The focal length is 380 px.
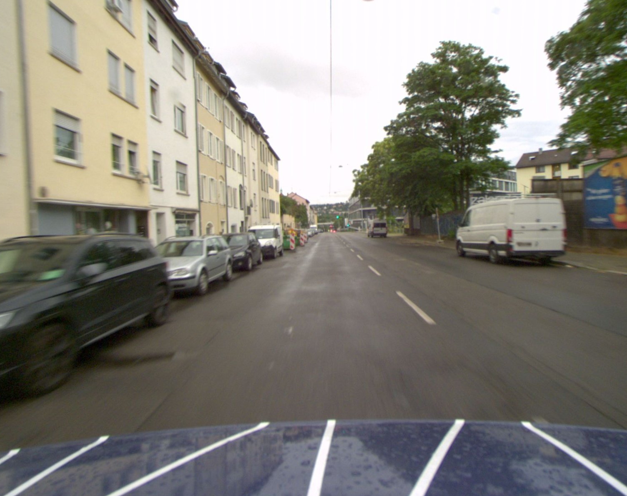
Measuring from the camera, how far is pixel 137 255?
649cm

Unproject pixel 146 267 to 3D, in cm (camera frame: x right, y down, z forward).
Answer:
(-277, 31, 655)

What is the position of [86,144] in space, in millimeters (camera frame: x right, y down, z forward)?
(-7367, -3386, 12678)

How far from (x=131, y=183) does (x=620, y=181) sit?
1846cm

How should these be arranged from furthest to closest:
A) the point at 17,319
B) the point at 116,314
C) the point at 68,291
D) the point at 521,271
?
the point at 521,271 > the point at 116,314 > the point at 68,291 > the point at 17,319

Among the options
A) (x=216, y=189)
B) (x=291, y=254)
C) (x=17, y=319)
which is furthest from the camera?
(x=216, y=189)

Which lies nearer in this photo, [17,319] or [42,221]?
[17,319]

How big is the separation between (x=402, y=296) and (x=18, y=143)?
1030cm

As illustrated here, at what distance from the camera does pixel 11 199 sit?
951cm

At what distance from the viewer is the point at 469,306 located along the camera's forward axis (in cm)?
786

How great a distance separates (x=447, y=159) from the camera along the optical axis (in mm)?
26857

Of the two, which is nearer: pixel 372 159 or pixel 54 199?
pixel 54 199

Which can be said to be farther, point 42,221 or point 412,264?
point 412,264

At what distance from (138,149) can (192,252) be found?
6.97 m

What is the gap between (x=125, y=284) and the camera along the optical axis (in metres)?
5.71

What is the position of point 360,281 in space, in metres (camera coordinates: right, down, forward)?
(1.60, 1.10, 12.57)

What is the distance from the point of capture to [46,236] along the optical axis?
1087 centimetres

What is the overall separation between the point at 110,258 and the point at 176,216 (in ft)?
49.2

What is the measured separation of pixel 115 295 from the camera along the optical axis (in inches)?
208

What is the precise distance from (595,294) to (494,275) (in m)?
3.82

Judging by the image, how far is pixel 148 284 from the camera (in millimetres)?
6295

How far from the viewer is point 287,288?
10937mm

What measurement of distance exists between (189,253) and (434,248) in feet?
68.7
